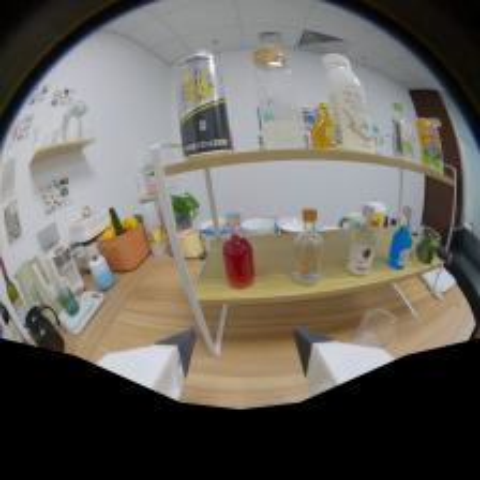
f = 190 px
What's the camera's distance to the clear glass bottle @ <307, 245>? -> The distance from the camera to the clear glass bottle @ <307, 245> is 21.1 cm.
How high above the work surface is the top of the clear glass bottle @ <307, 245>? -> The top of the clear glass bottle @ <307, 245> is 25.3 cm above the work surface.
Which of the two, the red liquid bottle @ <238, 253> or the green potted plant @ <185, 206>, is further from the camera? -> Between the green potted plant @ <185, 206> and the red liquid bottle @ <238, 253>, the one that lies farther from the camera is the green potted plant.
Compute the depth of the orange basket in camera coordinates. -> Looking through the camera, the orange basket is about 58.3 cm away.
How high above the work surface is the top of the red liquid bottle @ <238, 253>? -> Measured up from the work surface, the highest point of the red liquid bottle @ <238, 253> is at 25.1 cm.
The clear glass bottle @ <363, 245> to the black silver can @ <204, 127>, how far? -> Straight-line distance, the clear glass bottle @ <363, 245> to the black silver can @ <204, 127>: 23.5 cm.
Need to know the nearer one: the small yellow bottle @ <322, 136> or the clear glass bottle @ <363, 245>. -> Depth-wise, of the small yellow bottle @ <322, 136> and the clear glass bottle @ <363, 245>, the nearer is the clear glass bottle.
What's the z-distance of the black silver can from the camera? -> Along the camera's viewing axis, the black silver can is 15.8 cm out.
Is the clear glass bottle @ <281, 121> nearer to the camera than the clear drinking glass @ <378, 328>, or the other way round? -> When the clear drinking glass @ <378, 328> and the clear glass bottle @ <281, 121> are compared by distance to the camera, the closer is the clear glass bottle.
